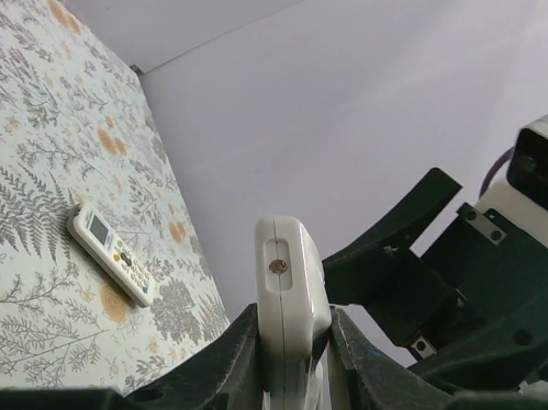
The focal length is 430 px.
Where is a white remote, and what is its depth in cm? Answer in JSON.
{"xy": [88, 227], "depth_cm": 42.6}
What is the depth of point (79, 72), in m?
0.599
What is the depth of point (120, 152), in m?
0.631
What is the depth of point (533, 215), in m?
0.241
